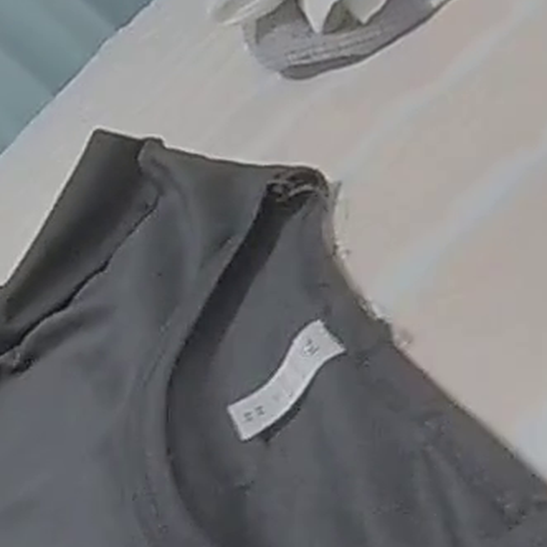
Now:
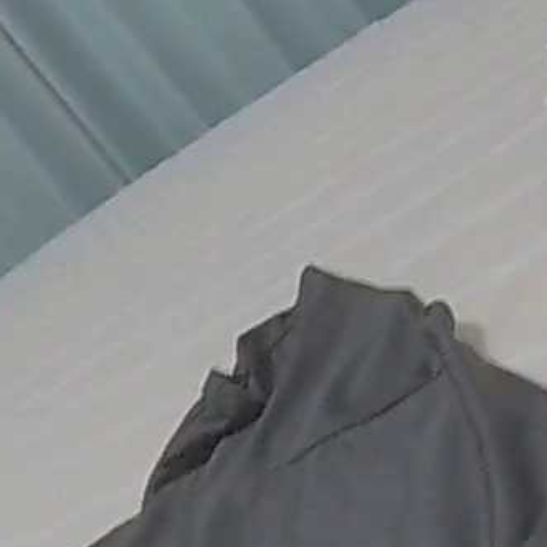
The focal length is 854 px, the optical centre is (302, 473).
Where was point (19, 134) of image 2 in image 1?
out of view
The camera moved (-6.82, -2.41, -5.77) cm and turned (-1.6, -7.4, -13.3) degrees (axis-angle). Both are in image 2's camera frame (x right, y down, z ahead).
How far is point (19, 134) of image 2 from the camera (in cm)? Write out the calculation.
Same point in image 1: out of view, so can't triangulate
Depth ≈ 168.4 cm
